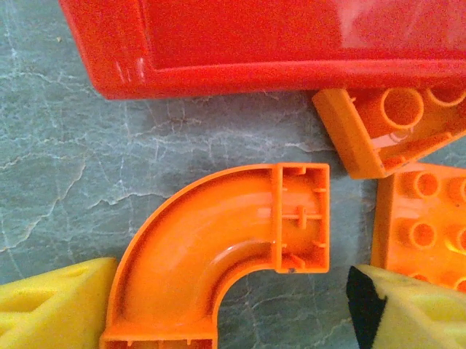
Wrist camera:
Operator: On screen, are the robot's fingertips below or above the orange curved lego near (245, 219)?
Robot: below
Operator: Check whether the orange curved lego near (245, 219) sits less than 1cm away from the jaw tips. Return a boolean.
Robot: false
